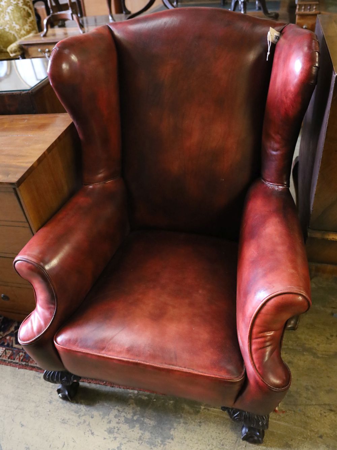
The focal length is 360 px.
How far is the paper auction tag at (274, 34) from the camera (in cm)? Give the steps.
Endpoints: (275, 29), (270, 42)
Actual size: about 3.9 cm
Apparent size = sqrt((275 - 270)^2 + (42 - 29)^2) = 14 px
Depth = focal length * actual size / apparent size = 360 * 3.9 / 14 = 100.3 cm
